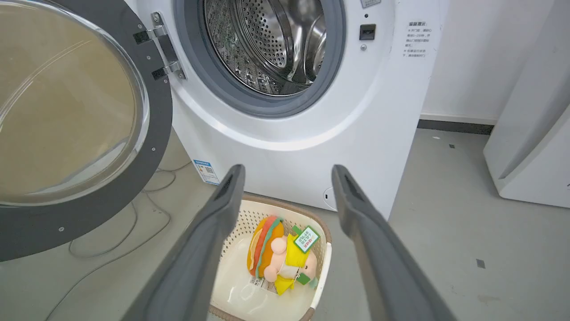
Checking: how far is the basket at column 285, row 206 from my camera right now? approximately 20.2 inches
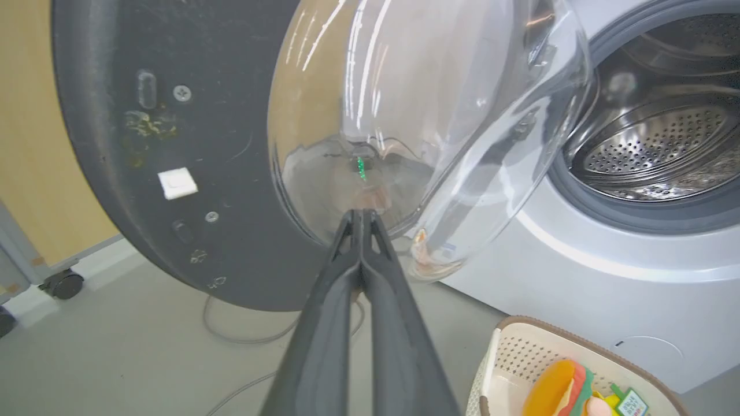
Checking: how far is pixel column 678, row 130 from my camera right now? approximately 22.4 inches
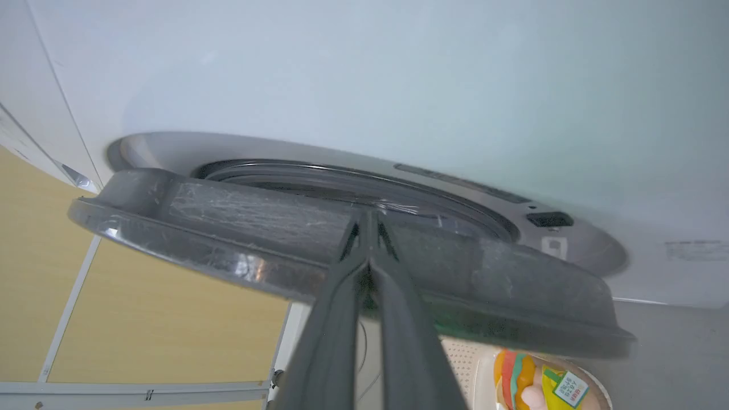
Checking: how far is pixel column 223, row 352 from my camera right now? approximately 41.9 inches
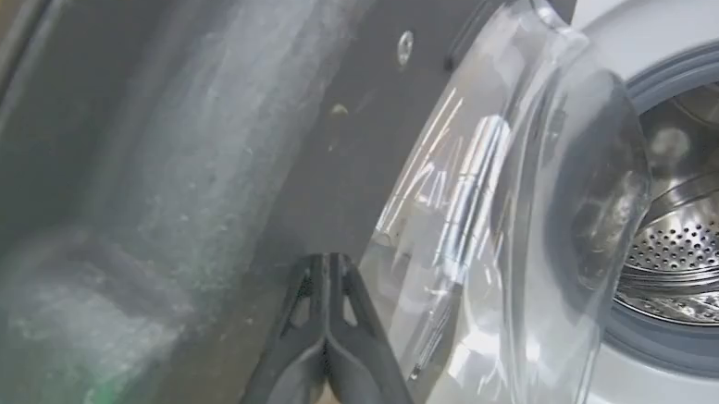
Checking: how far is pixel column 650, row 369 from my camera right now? approximately 19.7 inches
